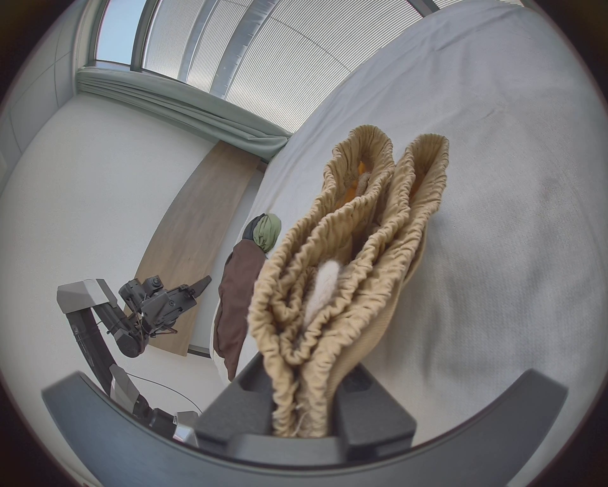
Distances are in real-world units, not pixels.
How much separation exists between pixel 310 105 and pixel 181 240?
1202 mm

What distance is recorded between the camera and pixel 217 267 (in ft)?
2.960

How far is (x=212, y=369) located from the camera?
1.869 ft

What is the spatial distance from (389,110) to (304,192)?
0.267 metres

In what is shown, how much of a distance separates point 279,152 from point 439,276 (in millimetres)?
1263

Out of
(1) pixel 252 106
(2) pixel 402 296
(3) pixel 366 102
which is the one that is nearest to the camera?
(2) pixel 402 296

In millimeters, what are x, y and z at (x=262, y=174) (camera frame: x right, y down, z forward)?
(-340, -573, 1278)

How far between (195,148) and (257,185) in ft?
1.966

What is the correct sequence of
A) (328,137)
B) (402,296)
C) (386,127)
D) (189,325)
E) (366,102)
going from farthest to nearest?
1. (189,325)
2. (328,137)
3. (366,102)
4. (386,127)
5. (402,296)

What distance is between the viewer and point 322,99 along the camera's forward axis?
34.51 inches

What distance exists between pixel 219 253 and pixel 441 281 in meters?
1.031

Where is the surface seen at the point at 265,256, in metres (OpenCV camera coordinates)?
(-0.105, 0.036, 0.455)

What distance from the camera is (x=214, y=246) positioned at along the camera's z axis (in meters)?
0.915

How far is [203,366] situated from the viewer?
0.579 m

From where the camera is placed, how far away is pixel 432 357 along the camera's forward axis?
0.088 m

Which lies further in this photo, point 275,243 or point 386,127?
point 275,243

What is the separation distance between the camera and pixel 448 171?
126mm

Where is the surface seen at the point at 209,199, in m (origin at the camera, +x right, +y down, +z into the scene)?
(-0.615, -0.290, 0.975)

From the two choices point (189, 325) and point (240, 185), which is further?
point (240, 185)

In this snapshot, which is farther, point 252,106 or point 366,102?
point 252,106

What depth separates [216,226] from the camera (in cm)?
95.6

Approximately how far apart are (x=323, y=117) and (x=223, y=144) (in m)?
0.959

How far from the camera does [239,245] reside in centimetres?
57.1
